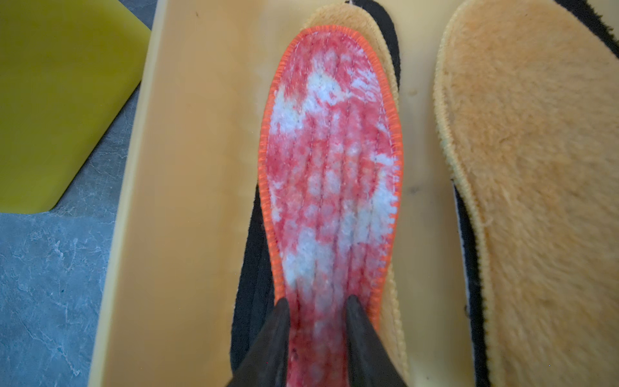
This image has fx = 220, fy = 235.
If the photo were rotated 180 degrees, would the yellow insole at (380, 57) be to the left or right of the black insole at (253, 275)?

left

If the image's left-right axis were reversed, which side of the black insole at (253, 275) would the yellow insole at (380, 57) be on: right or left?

left

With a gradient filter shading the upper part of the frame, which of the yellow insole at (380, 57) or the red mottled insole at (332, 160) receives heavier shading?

the yellow insole

